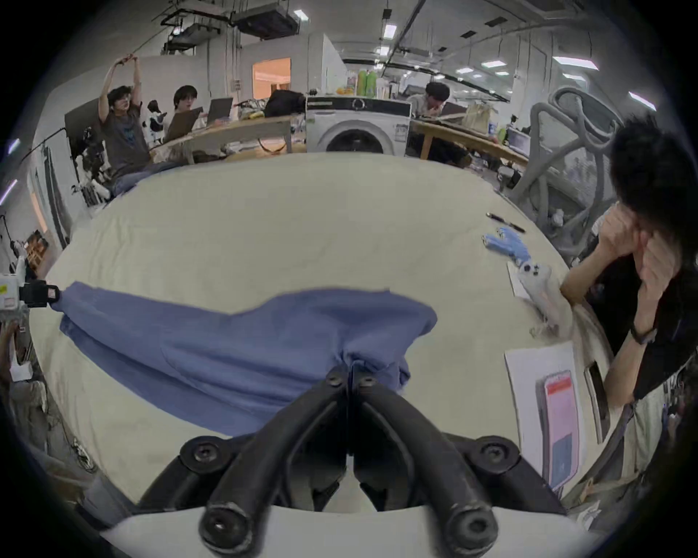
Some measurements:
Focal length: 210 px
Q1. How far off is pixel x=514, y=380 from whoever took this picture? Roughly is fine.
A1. The camera is 0.17 meters from pixel x=514, y=380.

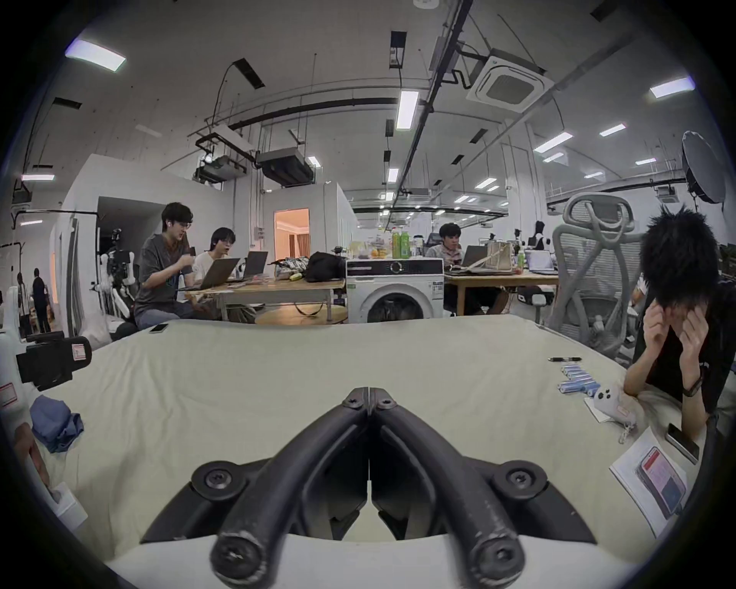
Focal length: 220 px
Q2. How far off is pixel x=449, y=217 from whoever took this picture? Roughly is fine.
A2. The camera is 7.48 meters from pixel x=449, y=217.

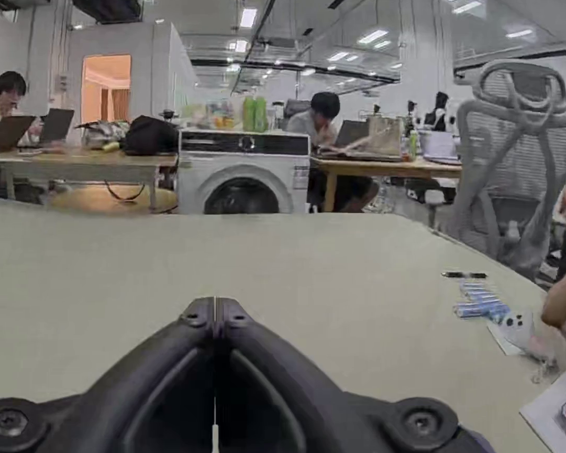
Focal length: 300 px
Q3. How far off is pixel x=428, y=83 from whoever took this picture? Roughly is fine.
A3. The camera is 5.53 meters from pixel x=428, y=83.

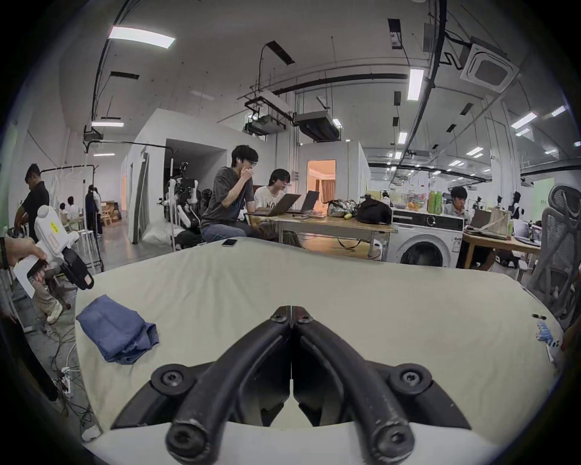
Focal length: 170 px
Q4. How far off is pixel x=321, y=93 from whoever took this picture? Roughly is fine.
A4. The camera is 4.88 meters from pixel x=321, y=93.

